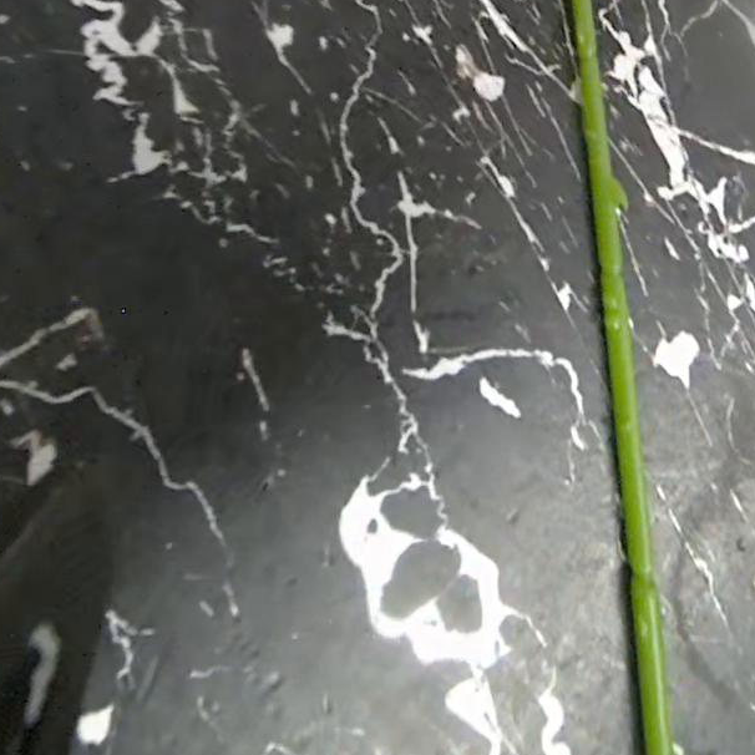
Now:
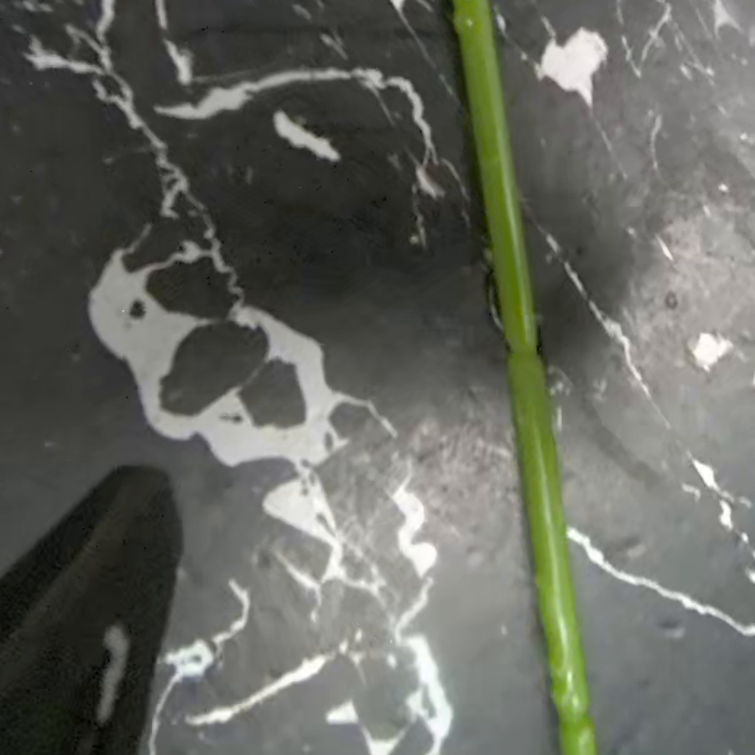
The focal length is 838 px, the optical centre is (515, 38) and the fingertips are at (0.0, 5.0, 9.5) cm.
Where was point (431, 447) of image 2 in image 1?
[570, 658]
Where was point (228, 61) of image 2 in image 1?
[453, 339]
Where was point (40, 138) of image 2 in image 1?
[323, 387]
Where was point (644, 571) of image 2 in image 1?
out of view
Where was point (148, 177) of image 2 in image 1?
[392, 421]
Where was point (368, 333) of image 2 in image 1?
[530, 557]
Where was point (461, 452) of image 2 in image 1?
[592, 664]
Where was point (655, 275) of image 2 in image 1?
[730, 523]
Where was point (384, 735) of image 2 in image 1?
out of view
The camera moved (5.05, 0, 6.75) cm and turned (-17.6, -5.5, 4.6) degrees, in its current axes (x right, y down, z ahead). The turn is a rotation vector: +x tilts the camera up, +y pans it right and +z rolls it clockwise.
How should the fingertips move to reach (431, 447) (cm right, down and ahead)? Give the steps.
In image 1: (570, 658)
Lens distortion: small
Corrected for the turn = (570, 658) rotated by (17.6, 5.5, -4.6) degrees = (671, 322)
Parallax in x = 671 - 431 = 240 px
Pixels from centre = 671 - 515 = 156 px
Depth = (focal length * move right - pixels from centre * move ahead) / parallax = (838 * 5.05 - 156 * 6.75) / 240 = (4231.9 - 1053) / 240 = 3178.9 / 240 = 13.2 cm
Right of the camera: about -1.3 cm
Down from the camera: about 6.0 cm
Offset = (right, down, depth) - fingertips = (-1.3, 6.0, 13.2) - (0.0, 5.0, 9.5) = (-1.3, 1.0, 3.7) cm
If I closed now, would that point be between the fingertips? no
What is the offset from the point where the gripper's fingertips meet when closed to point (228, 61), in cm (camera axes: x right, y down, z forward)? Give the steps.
In image 1: (453, 339)
Lens distortion: small
Corrected for the turn = (453, 339) rotated by (17.6, 5.5, -4.6) degrees = (548, 70)
Parallax in x = 548 - 228 = 320 px
Pixels from centre = 548 - 515 = 33 px
Depth = (focal length * move right - pixels from centre * move ahead) / parallax = (838 * 5.05 - 33 * 6.75) / 320 = (4231.9 - 222.75) / 320 = 4009.15 / 320 = 12.5 cm
Right of the camera = (x - centre x) * depth / focal length = (228 - 515) * 12.5 / 838 = -4.3 cm
Down from the camera = (y - centre y) * depth / focal length = (61 - 38) * 12.5 / 838 = 0.3 cm
Offset = (right, down, depth) - fingertips = (-4.3, 0.3, 12.5) - (0.0, 5.0, 9.5) = (-4.3, -4.7, 3.0) cm
If I closed now, would that point be between the fingertips? no
